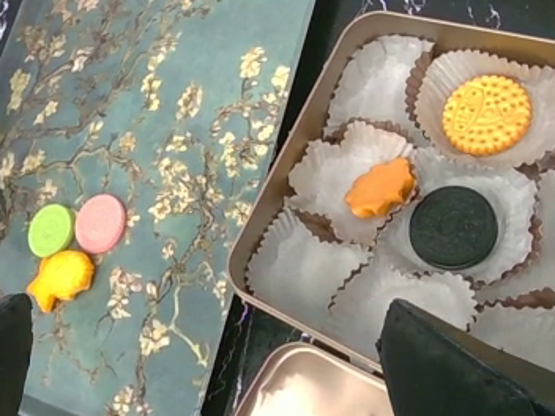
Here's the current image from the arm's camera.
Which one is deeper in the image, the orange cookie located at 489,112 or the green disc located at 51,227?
The green disc.
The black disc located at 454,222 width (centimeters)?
4.5 centimeters.
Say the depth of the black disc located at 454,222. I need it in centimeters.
33.8 centimeters.
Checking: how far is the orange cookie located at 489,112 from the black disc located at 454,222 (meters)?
0.067 meters.
